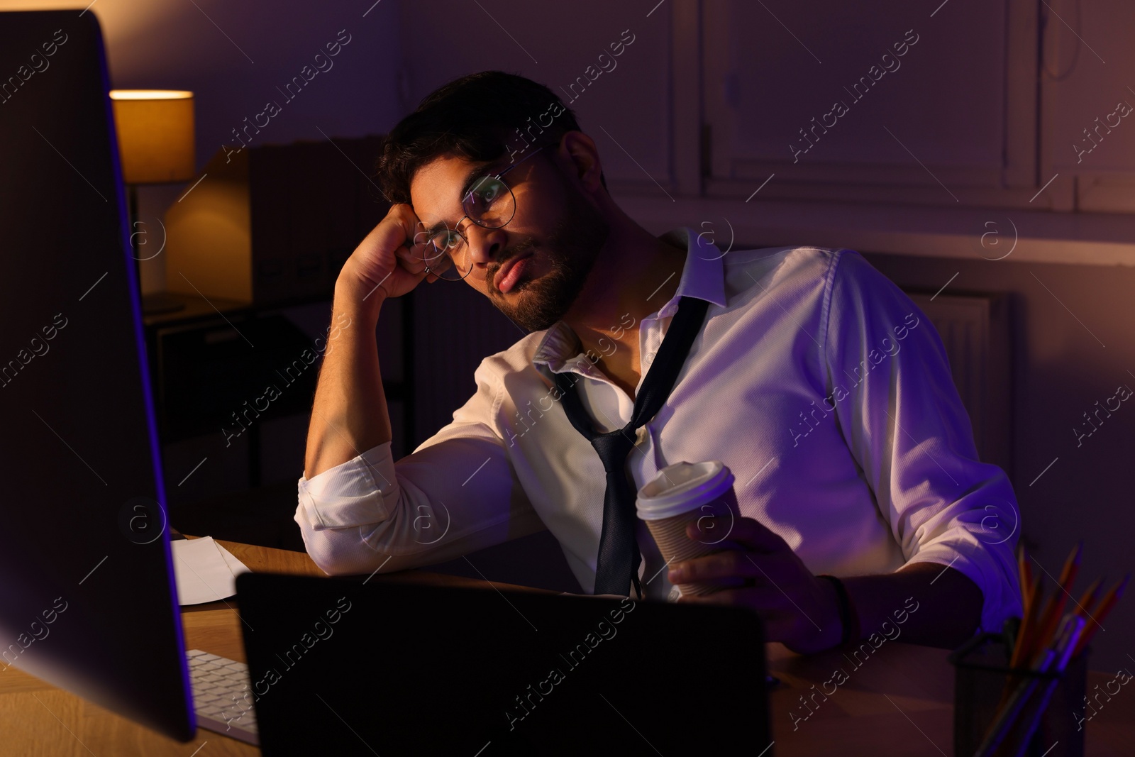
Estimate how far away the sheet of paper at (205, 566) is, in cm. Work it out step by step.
Edges: (174, 568), (249, 569)
Physical span ~ 9.6 cm
Apparent span = sqrt((249 - 174)**2 + (569 - 568)**2) = 75 px
Focal length ~ 1120 px
Depth = focal length * physical span / apparent span = 1120 * 9.6 / 75 = 143.4 cm
